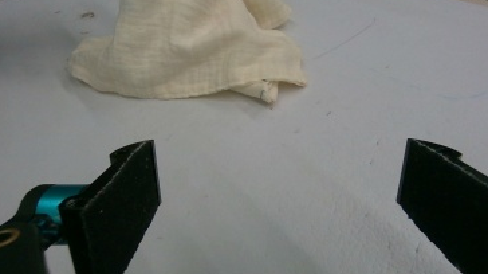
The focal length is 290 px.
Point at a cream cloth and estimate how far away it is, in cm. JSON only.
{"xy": [195, 44], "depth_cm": 23.0}
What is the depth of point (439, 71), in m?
0.252
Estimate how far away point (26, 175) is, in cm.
19.8
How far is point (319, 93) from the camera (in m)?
0.241
